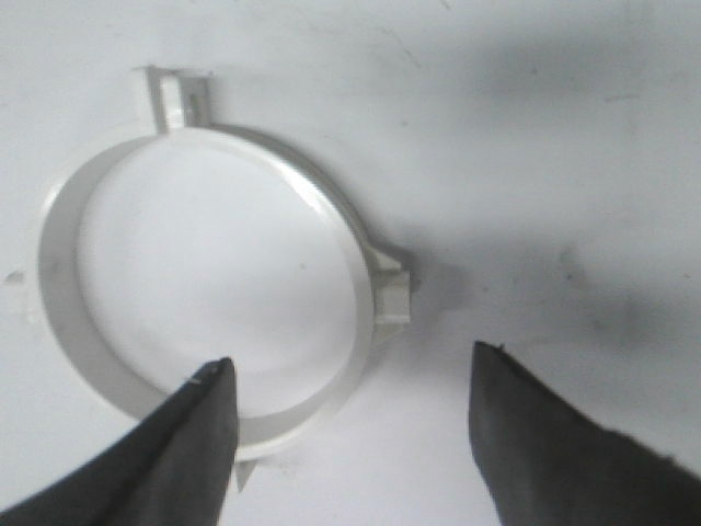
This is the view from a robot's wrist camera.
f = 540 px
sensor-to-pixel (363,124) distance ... 178mm
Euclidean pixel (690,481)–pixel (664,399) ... 136mm
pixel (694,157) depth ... 166mm
